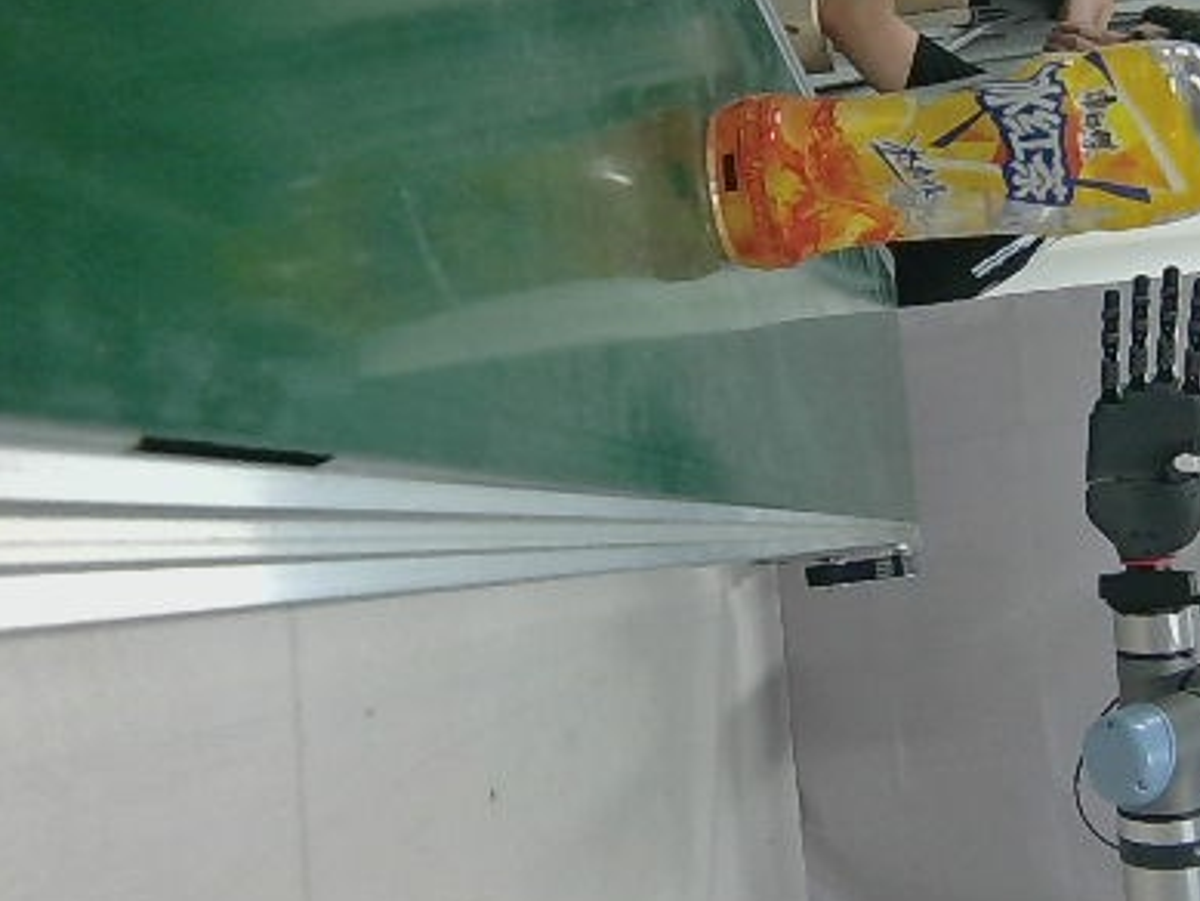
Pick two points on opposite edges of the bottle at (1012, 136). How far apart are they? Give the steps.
Actual size ~ 5.7 cm
Edges: (1004, 79), (1026, 232)
Size in the image = sqrt((1026 - 1004)**2 + (232 - 79)**2) = 155 px
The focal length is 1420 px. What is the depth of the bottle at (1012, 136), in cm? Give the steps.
Distance = focal length * actual size / size in the image = 1420 * 5.7 / 155 = 52.2 cm
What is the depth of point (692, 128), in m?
0.505
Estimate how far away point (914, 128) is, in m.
0.522
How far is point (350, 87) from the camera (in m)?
0.230
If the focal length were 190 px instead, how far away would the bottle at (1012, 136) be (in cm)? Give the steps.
Distance = focal length * actual size / size in the image = 190 * 5.7 / 155 = 7.0 cm
